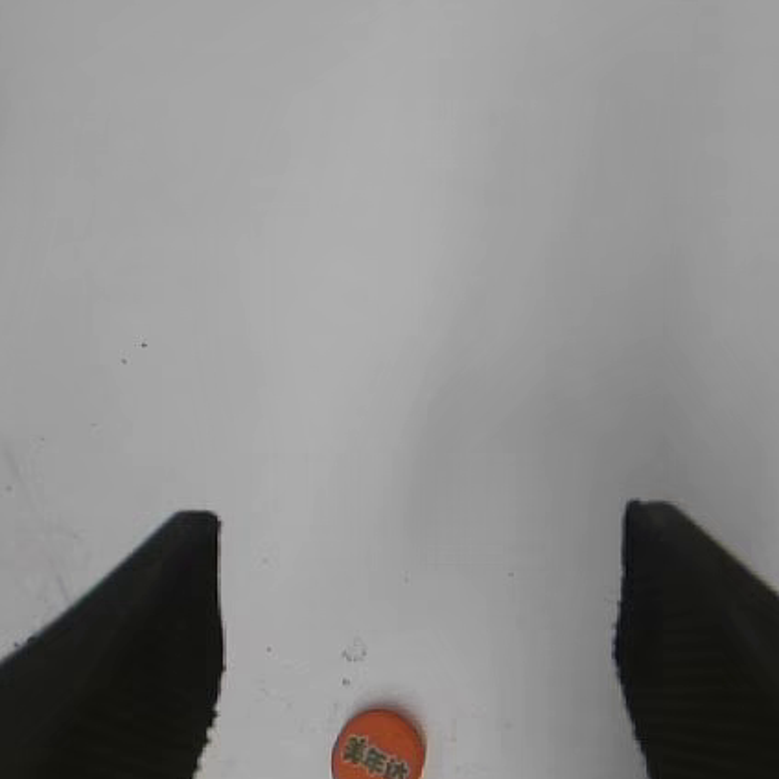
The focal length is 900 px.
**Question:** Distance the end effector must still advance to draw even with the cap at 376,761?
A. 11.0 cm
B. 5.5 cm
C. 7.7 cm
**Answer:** A. 11.0 cm

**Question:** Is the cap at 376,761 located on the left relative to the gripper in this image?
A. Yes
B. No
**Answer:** A. Yes

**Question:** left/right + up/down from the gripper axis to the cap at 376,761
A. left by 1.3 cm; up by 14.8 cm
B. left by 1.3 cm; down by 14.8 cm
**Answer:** B. left by 1.3 cm; down by 14.8 cm

